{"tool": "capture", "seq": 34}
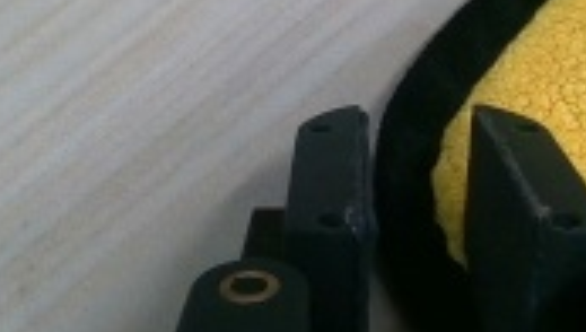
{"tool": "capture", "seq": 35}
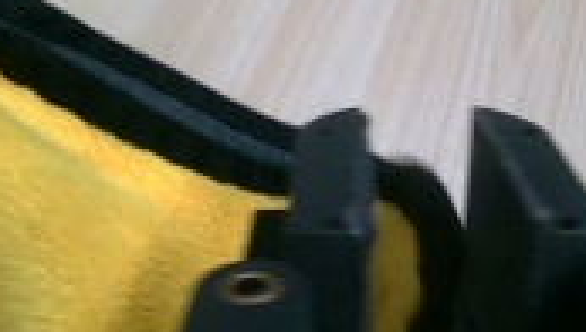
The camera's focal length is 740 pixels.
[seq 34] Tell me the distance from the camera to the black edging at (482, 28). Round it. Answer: Roughly 11 cm
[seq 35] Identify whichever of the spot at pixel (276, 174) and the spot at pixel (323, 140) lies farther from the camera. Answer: The spot at pixel (276, 174)
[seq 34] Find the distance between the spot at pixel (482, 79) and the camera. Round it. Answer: Roughly 10 cm
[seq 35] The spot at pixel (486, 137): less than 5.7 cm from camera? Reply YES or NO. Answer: NO
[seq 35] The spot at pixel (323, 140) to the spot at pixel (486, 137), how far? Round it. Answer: Roughly 2 cm
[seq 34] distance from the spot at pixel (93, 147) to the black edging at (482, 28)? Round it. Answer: Roughly 6 cm
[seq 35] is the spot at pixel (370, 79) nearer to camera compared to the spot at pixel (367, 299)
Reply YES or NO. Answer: NO
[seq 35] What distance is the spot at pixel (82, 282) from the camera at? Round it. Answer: Roughly 14 cm
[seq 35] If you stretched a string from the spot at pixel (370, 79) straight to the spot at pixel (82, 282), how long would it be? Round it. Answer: Roughly 9 cm
